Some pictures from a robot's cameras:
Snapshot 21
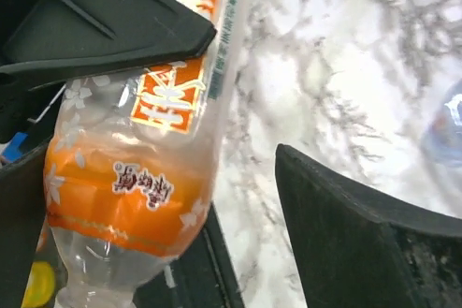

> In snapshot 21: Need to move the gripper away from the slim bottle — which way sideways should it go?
Right.
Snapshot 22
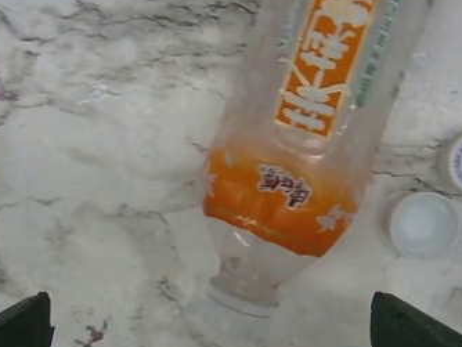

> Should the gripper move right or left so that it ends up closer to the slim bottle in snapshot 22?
Right.
